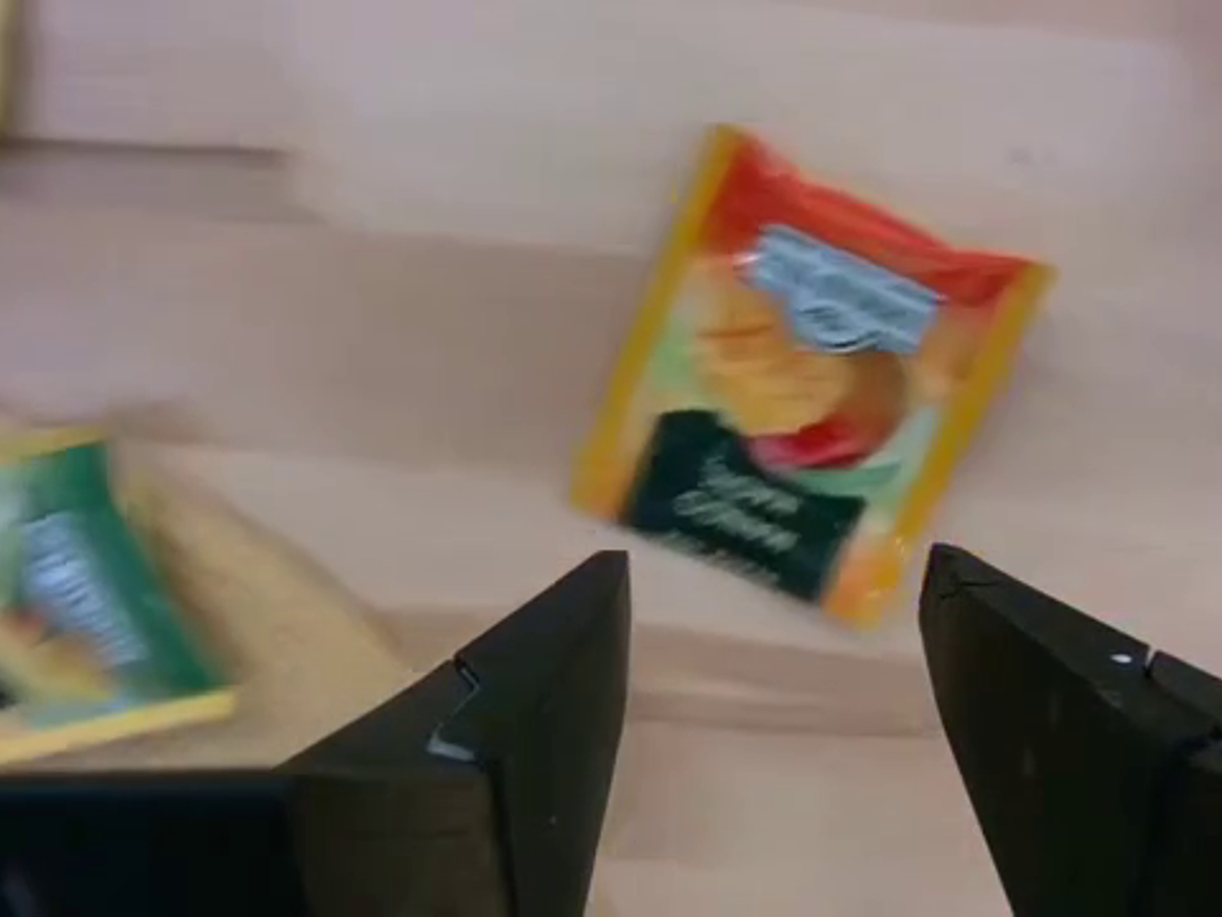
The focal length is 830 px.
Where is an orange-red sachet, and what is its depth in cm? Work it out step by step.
Position in the image: (800, 378)
Opposite edges: (721, 563), (878, 207)
Size in the image = √((878 − 721)² + (563 − 207)²) = 389 px
Physical size ≈ 7.3 cm
Depth = focal length × physical size ÷ size in the image = 830 × 7.3 ÷ 389 = 15.6 cm
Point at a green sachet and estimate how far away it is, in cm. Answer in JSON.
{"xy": [31, 599], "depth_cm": 16.1}
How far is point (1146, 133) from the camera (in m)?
0.144
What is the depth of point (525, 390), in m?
0.158
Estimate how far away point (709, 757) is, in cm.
17.7
